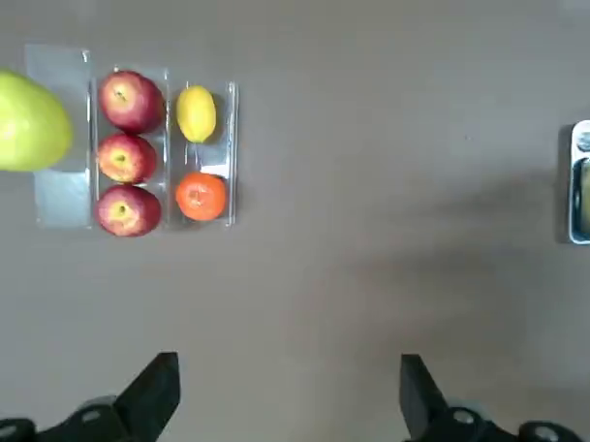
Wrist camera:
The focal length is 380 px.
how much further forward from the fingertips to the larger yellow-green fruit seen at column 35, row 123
0.281m.
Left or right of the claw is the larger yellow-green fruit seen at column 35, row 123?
Left.
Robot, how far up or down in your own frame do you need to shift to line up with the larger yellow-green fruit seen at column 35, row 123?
Up: 0.145m.
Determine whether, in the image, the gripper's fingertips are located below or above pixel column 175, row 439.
Above.
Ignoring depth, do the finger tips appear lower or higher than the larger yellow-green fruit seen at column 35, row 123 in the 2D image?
Lower.
